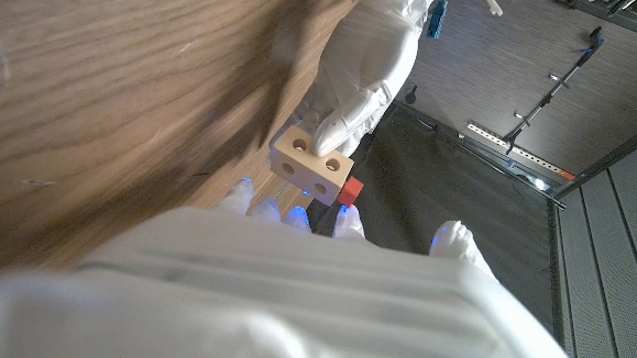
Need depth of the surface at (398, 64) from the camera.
Roughly 0.20 meters.

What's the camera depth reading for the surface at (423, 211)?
Maybe 0.84 meters.

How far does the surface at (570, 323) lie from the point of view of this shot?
1.33 meters or so.

